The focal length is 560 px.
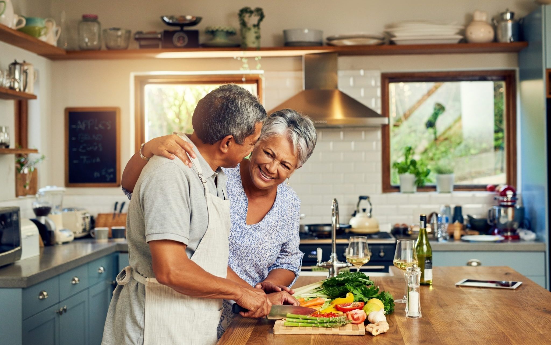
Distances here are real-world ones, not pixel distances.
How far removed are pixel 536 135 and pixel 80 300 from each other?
11.5 ft

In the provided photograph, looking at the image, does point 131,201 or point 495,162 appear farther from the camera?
point 495,162

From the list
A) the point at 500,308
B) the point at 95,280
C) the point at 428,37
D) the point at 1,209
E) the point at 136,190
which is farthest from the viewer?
the point at 428,37

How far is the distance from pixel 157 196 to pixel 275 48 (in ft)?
10.5

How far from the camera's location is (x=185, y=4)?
4.78 meters

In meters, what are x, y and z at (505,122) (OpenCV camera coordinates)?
(1.97, -0.43, 4.80)

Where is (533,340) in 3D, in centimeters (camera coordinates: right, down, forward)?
(76, 50, 165)

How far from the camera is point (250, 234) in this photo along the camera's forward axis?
84.7 inches

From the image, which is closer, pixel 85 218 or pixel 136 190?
pixel 136 190

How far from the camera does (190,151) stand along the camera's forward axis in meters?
1.66

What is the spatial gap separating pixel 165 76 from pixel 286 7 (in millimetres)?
1197

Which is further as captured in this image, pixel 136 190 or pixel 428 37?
pixel 428 37

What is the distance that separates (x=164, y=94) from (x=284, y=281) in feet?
10.1

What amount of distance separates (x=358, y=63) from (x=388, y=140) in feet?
2.35

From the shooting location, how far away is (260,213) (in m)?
2.23

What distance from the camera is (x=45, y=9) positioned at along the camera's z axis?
15.4 ft

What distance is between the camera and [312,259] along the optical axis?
13.6 ft

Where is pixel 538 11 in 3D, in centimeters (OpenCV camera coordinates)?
(197, -121, 420)

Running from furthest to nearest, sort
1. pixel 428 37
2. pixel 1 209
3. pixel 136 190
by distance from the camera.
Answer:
pixel 428 37, pixel 1 209, pixel 136 190

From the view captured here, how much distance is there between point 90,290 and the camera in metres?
3.66

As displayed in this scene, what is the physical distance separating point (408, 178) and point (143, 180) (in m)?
3.50

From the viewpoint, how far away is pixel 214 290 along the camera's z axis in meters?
1.61

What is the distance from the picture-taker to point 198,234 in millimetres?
1665
